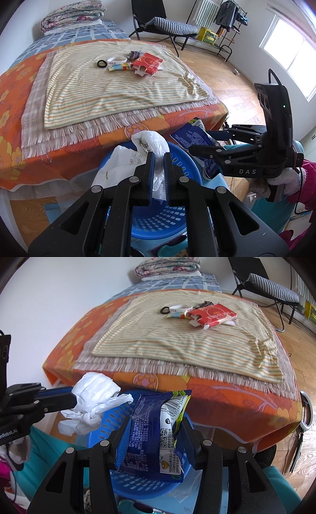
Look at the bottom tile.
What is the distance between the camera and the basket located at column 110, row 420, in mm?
About 319 mm from the camera.
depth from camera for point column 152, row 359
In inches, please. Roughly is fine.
Around 10 in.
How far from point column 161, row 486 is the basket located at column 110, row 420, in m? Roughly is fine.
It comes to 0.22 m.
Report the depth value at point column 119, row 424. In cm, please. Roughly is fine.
The camera is 35 cm from point column 119, row 424.
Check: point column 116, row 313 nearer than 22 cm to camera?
nope
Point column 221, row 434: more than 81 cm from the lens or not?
nope
